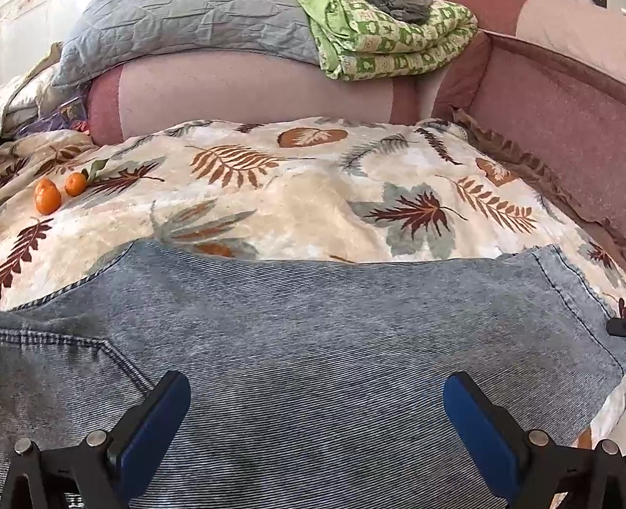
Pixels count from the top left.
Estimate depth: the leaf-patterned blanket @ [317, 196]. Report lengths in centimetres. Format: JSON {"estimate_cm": 30.0}
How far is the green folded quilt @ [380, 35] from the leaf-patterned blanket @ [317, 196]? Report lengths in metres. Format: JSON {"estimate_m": 0.437}
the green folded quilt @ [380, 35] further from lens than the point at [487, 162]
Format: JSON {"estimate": false}
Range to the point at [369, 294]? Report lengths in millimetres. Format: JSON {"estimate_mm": 197}
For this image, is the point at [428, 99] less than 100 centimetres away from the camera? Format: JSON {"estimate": true}
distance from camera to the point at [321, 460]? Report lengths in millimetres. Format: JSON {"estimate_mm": 111}
